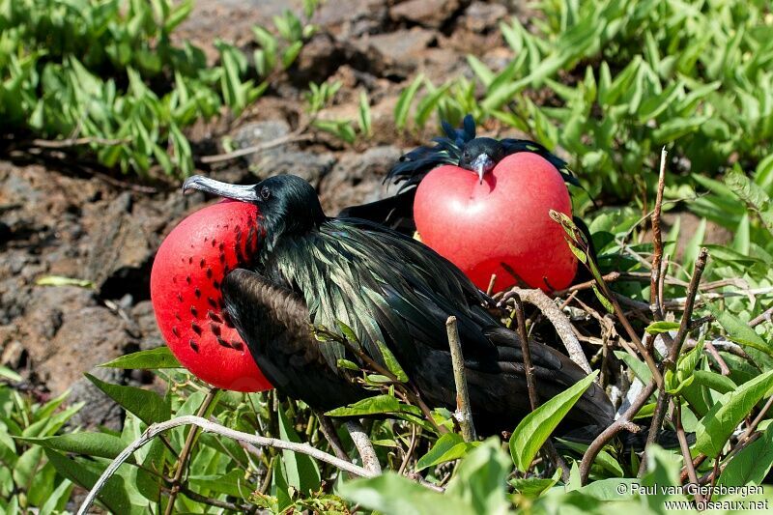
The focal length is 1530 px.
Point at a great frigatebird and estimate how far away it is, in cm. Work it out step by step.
Location: (375, 311)
Edge pixels: (184, 186), (610, 421)
Span in the image = sqrt((610 - 184)^2 + (421 - 186)^2) = 487 px
Actual span: about 70.7 cm
Distance = focal length * actual span / span in the image = 1530 * 70.7 / 487 = 222.1 cm
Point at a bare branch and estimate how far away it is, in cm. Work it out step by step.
Location: (675, 352)
Edge pixels: (641, 475), (704, 247)
Span in the image = sqrt((704 - 641)^2 + (475 - 247)^2) = 237 px
Actual span: about 28.4 cm
Distance = focal length * actual span / span in the image = 1530 * 28.4 / 237 = 183.3 cm
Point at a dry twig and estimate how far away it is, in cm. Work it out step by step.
Location: (222, 433)
Edge pixels: (109, 465), (376, 473)
Span in the image = sqrt((376 - 109)^2 + (473 - 465)^2) = 267 px
Actual span: about 33.3 cm
Distance = focal length * actual span / span in the image = 1530 * 33.3 / 267 = 190.8 cm
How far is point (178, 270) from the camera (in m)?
2.191
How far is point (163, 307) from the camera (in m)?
2.200
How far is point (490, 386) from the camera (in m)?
2.187
